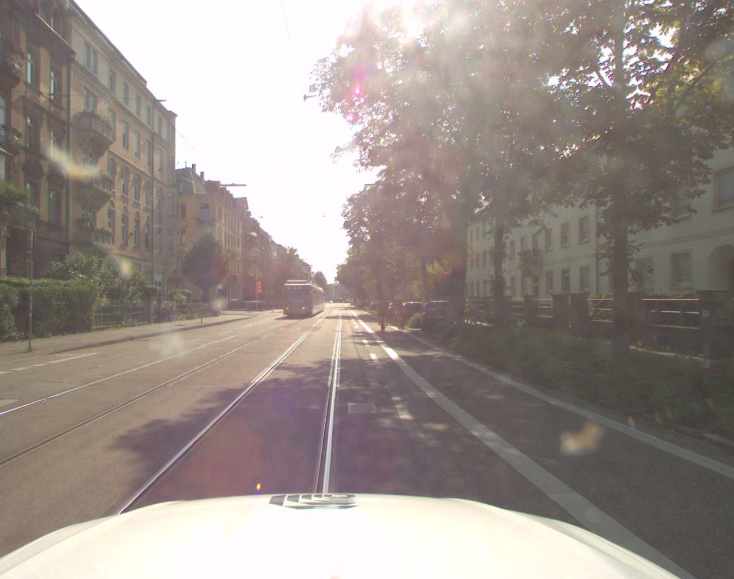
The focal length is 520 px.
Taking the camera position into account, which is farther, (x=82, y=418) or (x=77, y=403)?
(x=77, y=403)

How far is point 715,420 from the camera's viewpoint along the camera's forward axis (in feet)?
20.4

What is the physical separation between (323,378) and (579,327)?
13245 mm

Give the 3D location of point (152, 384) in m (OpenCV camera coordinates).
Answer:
(-4.02, 1.74, 9.33)

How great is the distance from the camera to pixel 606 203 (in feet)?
32.9

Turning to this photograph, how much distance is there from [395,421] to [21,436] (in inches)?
174

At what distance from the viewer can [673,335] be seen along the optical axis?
15.0 m

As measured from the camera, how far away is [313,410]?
731cm

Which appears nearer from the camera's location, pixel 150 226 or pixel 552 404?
pixel 552 404

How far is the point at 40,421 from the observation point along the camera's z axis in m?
6.28

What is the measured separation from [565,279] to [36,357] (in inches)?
1276

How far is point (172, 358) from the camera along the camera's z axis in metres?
13.9

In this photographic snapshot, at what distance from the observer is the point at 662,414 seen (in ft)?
22.7

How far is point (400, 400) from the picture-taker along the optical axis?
26.8ft

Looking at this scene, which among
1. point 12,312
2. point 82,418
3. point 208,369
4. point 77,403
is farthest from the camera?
point 12,312

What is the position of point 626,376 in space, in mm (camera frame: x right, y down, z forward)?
(3865, 1312, 8507)

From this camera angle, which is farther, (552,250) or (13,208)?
(552,250)

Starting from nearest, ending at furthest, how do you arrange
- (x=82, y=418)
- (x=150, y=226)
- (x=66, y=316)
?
(x=82, y=418)
(x=66, y=316)
(x=150, y=226)

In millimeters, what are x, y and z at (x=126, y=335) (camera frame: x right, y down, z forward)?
(-10702, 2007, 22126)

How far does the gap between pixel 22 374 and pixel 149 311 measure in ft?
65.4

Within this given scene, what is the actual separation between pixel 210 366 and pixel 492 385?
648 cm

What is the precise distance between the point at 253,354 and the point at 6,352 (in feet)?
24.4

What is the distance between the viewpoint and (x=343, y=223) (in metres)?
61.4
